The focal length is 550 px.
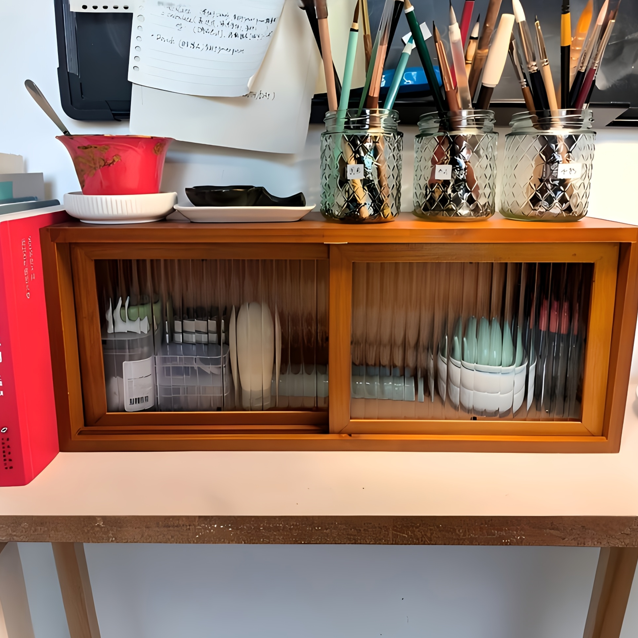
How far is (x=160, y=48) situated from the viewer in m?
0.72

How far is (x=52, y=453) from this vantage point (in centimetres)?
66

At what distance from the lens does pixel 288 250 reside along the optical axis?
61 cm

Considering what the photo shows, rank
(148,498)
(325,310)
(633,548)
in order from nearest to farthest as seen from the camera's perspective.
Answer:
(148,498) → (325,310) → (633,548)

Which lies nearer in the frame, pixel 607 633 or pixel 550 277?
pixel 550 277

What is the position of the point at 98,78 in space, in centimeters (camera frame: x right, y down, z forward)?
(-31, -34, 74)

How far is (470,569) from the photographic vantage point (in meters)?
0.98

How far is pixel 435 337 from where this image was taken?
0.70 metres

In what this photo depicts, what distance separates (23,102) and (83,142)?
0.87ft

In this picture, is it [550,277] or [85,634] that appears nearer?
[550,277]

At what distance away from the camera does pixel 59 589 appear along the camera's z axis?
1.03 meters

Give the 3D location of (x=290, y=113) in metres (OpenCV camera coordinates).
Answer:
(-0.04, -0.29, 0.74)

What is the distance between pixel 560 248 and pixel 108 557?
89 centimetres

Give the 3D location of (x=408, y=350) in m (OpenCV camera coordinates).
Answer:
(0.11, 0.04, 0.70)

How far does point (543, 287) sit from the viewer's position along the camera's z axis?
2.16 ft

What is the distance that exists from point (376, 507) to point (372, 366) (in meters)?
0.18

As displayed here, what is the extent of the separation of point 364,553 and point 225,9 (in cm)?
88

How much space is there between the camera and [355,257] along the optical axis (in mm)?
602

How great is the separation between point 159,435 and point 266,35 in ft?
1.76

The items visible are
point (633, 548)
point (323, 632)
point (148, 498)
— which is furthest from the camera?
point (323, 632)

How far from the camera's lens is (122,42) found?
0.73 metres

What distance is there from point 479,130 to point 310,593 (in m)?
0.81
